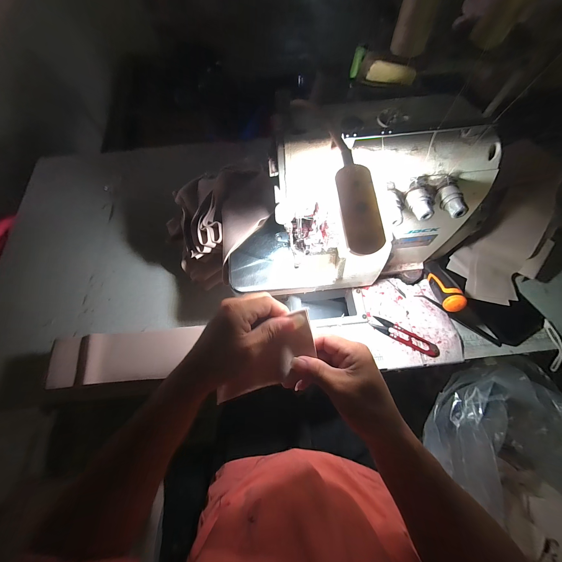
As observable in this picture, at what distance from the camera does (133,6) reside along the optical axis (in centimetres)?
165.2

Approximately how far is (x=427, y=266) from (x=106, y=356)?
51.5 cm

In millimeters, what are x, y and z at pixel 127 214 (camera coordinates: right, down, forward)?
(-315, -136, 487)

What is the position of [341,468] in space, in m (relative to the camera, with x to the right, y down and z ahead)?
(0.093, 0.291, 0.370)

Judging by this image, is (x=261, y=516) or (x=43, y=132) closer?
(x=261, y=516)

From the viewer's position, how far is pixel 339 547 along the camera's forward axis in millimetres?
224

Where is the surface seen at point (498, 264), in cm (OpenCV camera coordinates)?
(36.3, -2.7, 39.6)

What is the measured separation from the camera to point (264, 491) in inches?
13.27

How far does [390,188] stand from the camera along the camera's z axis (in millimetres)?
251

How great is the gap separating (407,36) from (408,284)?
0.40 metres

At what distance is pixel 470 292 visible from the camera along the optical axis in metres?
0.39

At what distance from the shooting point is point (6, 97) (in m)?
0.86

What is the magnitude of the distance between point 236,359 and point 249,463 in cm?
31.9

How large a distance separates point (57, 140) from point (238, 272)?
1.40m

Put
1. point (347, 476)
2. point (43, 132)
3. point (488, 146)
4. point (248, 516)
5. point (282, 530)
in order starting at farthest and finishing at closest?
point (43, 132)
point (347, 476)
point (248, 516)
point (282, 530)
point (488, 146)

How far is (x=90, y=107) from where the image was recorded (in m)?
1.30

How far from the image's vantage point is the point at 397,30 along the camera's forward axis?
0.38m

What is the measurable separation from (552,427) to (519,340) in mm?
144

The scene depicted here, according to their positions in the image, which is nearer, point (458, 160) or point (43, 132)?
point (458, 160)

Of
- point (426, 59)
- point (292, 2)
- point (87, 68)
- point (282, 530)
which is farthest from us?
point (292, 2)

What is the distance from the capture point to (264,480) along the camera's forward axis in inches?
14.07

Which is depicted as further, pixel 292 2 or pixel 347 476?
pixel 292 2

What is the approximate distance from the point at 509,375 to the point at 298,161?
1.521 ft
